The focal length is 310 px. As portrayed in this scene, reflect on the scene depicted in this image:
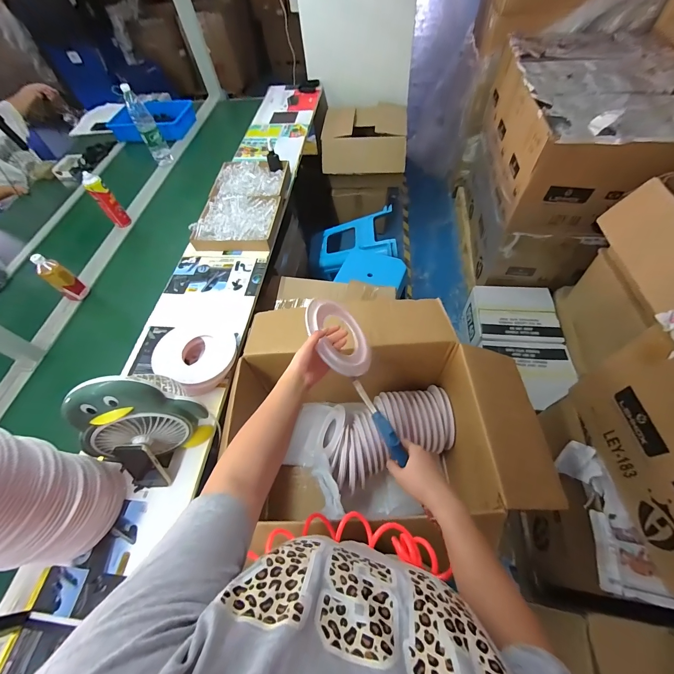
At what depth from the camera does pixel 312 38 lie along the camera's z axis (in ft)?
5.813

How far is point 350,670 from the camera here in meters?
0.231

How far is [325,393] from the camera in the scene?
1.191 m

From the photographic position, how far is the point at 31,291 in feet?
4.212

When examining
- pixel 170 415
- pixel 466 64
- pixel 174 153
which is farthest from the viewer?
pixel 466 64

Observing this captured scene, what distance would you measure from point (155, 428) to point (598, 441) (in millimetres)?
1188

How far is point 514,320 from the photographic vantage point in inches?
59.99

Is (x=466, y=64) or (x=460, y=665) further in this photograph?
(x=466, y=64)

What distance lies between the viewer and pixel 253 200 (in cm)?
123.4

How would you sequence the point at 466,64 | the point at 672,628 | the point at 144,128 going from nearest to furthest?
the point at 672,628 < the point at 144,128 < the point at 466,64

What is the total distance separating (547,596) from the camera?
1054 millimetres

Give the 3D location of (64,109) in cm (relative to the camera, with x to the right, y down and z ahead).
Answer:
(-155.1, -128.9, 178.8)

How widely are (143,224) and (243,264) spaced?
0.557m

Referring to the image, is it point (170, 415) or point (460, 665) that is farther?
point (170, 415)

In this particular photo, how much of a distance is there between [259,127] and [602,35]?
172.0 cm

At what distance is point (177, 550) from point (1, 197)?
222.4 centimetres

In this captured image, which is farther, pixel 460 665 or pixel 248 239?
pixel 248 239

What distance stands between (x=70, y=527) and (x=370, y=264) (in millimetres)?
1291

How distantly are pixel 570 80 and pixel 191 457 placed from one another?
1993 mm

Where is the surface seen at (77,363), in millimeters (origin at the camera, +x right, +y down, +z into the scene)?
(-908, 92, 1100)

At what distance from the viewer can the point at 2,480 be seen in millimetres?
473

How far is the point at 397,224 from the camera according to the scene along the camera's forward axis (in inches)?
91.58

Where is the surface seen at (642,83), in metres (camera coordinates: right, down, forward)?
(1.175, -0.974, 1.209)
